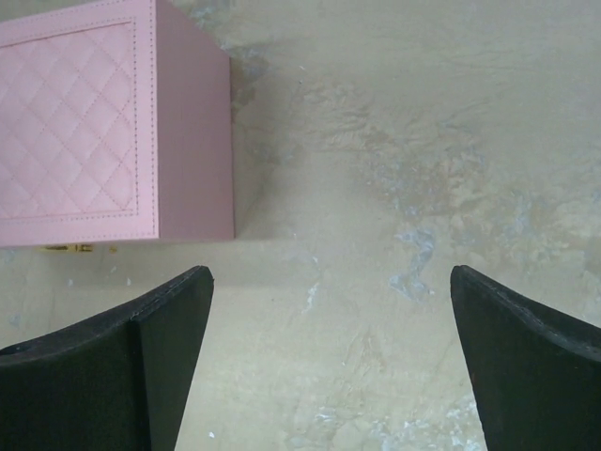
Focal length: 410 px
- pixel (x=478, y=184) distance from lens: 310 mm
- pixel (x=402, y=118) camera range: 332 mm
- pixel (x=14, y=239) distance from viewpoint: 317 mm
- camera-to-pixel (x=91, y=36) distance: 302 mm
